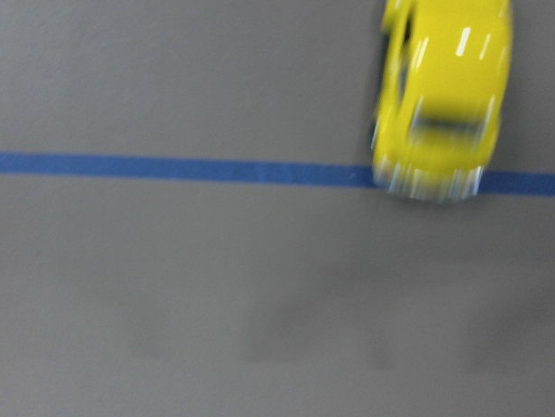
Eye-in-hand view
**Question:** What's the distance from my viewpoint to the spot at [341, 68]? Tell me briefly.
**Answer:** Maybe 19.3 cm.

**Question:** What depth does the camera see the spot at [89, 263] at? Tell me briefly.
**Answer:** It's roughly 19.0 cm from the lens.

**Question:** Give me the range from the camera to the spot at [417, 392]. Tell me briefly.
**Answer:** 18.1 cm, roughly.

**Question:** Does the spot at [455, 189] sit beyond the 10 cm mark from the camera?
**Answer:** yes

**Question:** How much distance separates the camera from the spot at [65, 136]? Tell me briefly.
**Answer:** About 19.5 cm.

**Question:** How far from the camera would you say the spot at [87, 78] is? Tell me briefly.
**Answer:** Roughly 19.8 cm.

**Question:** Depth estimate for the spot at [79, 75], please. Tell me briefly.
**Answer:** Its depth is about 19.8 cm.

